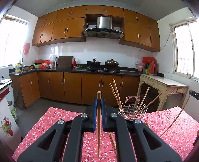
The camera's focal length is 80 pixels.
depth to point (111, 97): 1.52 m
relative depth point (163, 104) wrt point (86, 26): -0.85 m
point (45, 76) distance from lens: 1.39 m
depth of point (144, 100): 1.14 m
